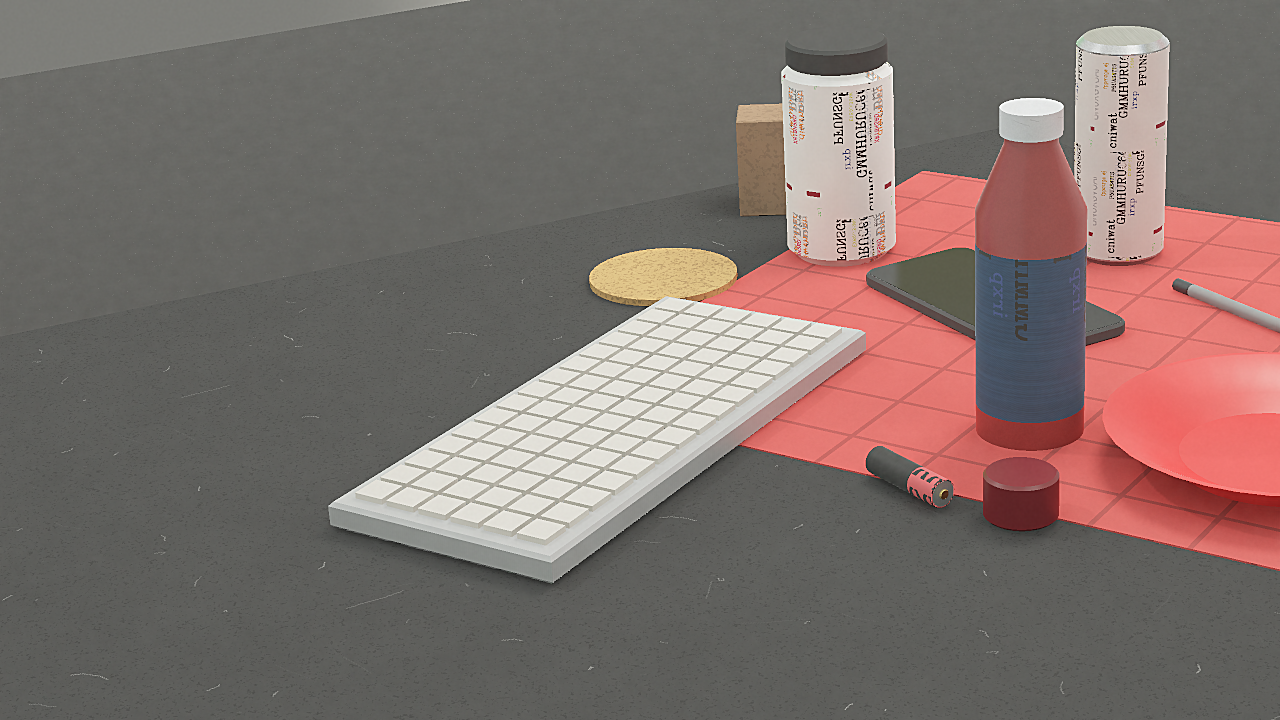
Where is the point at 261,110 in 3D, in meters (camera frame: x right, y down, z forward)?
(-0.840, -0.554, 5.101)

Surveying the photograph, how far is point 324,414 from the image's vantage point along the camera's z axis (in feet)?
4.035

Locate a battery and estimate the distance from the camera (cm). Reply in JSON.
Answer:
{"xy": [910, 476], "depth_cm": 108.8}

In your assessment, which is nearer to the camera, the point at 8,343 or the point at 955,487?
the point at 955,487

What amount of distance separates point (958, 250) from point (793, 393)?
0.753 feet

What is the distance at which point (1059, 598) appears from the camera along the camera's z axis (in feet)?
3.267

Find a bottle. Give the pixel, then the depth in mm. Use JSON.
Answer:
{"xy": [1030, 286], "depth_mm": 1100}

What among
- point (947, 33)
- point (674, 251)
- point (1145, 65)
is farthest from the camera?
point (947, 33)

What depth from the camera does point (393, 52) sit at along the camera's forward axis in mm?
5505

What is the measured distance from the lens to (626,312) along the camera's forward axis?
134.3 centimetres

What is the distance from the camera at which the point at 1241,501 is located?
3.503 ft

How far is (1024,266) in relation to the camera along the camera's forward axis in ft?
3.599

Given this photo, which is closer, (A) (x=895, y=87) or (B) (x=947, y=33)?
(A) (x=895, y=87)

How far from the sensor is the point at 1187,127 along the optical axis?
458.2 centimetres

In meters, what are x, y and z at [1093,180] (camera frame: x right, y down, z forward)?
(0.266, -0.105, 1.346)

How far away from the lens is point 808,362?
3.996 ft

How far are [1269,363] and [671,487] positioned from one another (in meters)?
0.317

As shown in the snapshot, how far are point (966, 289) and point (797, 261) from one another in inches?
4.93

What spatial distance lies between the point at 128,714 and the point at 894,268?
58.0 centimetres
